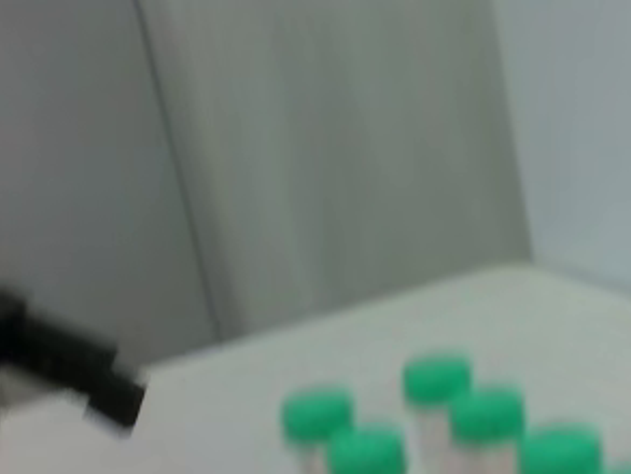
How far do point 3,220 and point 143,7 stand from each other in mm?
380

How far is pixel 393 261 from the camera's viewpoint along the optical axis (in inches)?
58.04

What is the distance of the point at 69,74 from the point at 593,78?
1.281 m

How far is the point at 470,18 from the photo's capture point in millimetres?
1197

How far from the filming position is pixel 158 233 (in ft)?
6.651

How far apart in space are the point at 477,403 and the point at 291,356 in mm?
489

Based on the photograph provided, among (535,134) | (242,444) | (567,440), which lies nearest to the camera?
(567,440)

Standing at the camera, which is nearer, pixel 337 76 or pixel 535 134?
pixel 535 134

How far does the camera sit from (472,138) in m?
1.251

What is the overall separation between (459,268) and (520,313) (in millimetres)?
499

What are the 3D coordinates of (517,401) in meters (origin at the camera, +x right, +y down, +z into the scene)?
(0.055, 0.045, 0.351)

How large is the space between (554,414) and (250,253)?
3.968ft

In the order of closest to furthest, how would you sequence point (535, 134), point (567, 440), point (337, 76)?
1. point (567, 440)
2. point (535, 134)
3. point (337, 76)

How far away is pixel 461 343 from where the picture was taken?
2.644 ft

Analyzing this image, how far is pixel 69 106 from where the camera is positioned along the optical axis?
6.438ft

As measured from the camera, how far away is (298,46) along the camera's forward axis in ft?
5.084

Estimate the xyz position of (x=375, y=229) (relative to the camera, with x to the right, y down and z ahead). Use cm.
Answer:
(6.9, -0.9, 149.2)

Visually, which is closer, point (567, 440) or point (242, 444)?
point (567, 440)

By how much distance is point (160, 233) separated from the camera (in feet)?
6.650

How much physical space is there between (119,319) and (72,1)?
48.1 centimetres

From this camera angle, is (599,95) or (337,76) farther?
(337,76)

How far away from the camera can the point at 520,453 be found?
1.058 ft

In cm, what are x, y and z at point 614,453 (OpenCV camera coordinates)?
(14.0, 10.1, 60.0)
